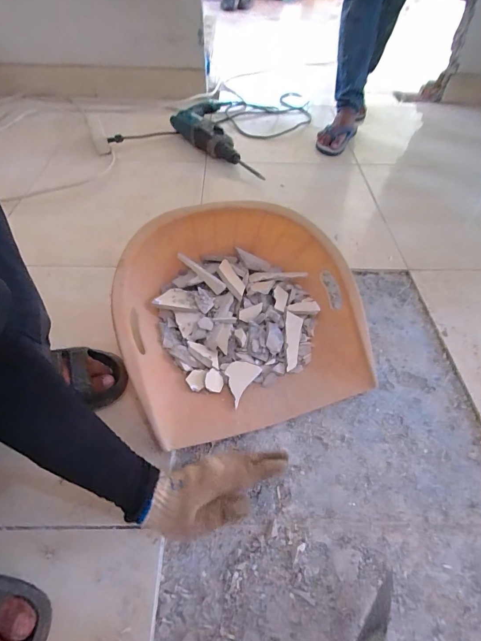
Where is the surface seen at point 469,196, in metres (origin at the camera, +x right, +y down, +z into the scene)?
(0.700, -0.379, 0.972)

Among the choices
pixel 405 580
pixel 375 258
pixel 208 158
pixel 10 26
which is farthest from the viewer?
pixel 10 26

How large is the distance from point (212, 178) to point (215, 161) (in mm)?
59

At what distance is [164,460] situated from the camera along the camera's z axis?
1.561ft

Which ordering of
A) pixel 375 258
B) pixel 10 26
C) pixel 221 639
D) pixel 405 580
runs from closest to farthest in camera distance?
pixel 221 639
pixel 405 580
pixel 375 258
pixel 10 26

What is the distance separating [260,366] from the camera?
571 millimetres

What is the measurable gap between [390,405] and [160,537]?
1.336 feet

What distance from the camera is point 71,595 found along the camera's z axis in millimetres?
381

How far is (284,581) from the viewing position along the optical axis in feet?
1.30

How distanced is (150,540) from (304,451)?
24.6 centimetres

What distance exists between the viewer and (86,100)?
132.0cm

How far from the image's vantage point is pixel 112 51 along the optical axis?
49.66 inches

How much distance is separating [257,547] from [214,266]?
1.541 ft

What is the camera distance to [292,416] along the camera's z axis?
51.7cm

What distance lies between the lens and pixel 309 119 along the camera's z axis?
126.6 centimetres

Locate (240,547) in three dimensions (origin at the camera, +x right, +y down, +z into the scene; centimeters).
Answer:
(0.0, 29.7, 41.6)

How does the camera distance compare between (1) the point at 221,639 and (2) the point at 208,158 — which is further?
(2) the point at 208,158

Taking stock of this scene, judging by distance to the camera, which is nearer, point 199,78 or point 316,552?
point 316,552

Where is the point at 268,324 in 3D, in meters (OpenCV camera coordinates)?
(0.052, 0.008, 0.593)

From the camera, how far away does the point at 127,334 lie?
510 mm

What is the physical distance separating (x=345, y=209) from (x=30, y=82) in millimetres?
1375

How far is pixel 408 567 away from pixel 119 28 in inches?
69.67

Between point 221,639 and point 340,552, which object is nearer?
point 221,639
